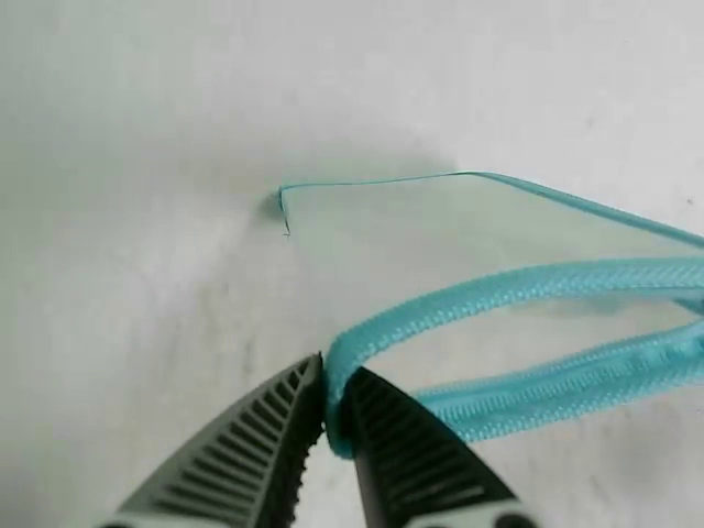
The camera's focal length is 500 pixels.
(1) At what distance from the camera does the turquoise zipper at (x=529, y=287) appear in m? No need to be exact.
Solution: 0.14 m.
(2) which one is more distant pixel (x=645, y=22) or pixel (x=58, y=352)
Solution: Pixel (x=645, y=22).
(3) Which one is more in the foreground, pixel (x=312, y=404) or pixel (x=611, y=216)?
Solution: Pixel (x=312, y=404).
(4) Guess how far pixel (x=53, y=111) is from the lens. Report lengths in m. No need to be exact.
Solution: 0.31 m.
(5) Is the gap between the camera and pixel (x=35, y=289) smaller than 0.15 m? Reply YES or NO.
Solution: NO.
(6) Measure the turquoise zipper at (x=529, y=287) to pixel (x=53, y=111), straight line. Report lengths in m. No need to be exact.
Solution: 0.30 m.
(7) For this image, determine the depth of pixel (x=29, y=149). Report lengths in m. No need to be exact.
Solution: 0.30 m.
